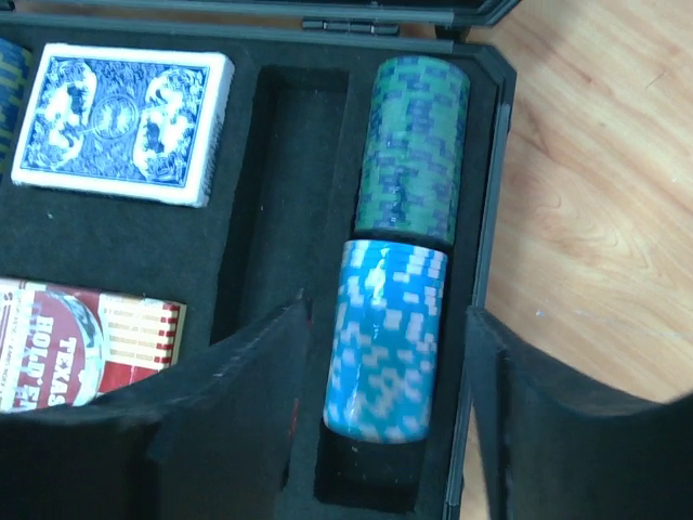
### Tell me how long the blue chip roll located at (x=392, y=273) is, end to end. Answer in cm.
7.1 cm

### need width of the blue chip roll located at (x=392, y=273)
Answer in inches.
1.5 in

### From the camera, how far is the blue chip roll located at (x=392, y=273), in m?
0.168 m

